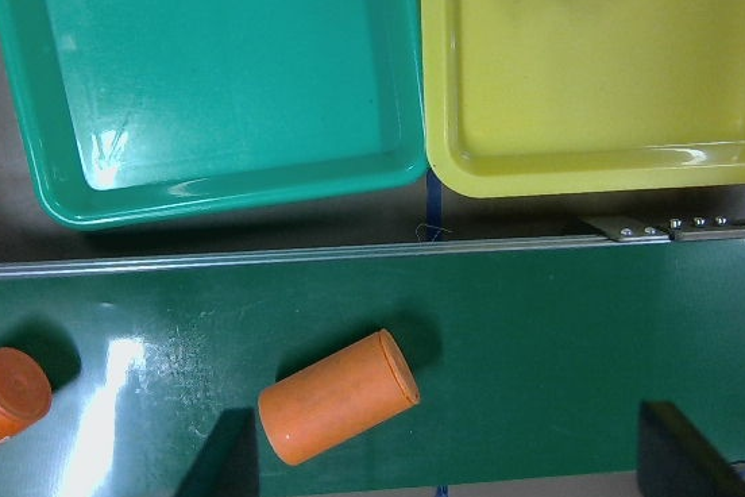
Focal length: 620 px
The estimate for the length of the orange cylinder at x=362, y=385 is 8.9 cm.
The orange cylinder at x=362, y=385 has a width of 4.7 cm.
